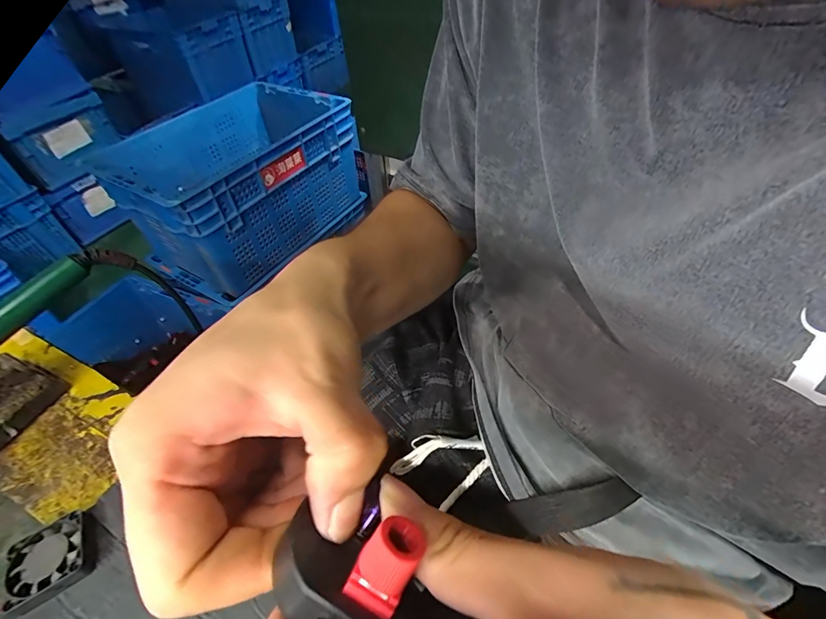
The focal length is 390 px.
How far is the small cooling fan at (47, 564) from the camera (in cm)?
22.9
